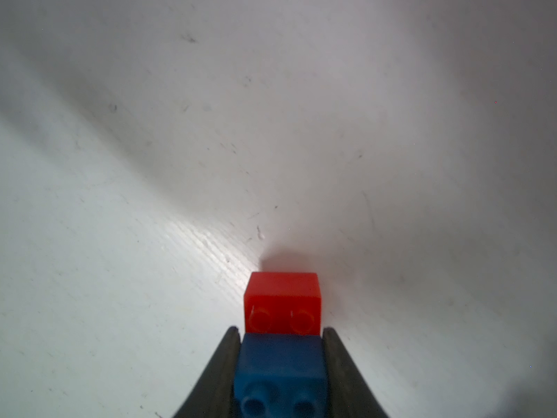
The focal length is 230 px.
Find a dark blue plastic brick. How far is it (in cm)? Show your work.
Pixel: (281, 372)
Endpoints: (234, 375), (326, 375)
Size in pixels = 326 - 234 = 92 px
Actual size: about 2.7 cm
Distance from the camera = focal length * actual size / size in pixels = 230 * 2.7 / 92 = 6.8 cm
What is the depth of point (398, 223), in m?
0.10
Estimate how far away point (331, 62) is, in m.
0.09
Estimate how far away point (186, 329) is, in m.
0.13
